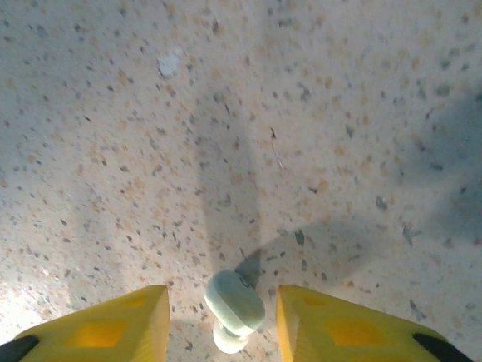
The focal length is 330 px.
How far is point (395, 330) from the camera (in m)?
0.06
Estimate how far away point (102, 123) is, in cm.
12.2
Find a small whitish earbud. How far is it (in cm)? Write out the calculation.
Location: (233, 301)
Opposite edges: (227, 270), (244, 346)
Size in pixels = √((244 − 227)² + (346 − 270)²) = 78 px
True size ≈ 2.7 cm
Distance from the camera = focal length × true size ÷ size in pixels = 330 × 2.7 ÷ 78 = 11.4 cm
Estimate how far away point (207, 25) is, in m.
0.11
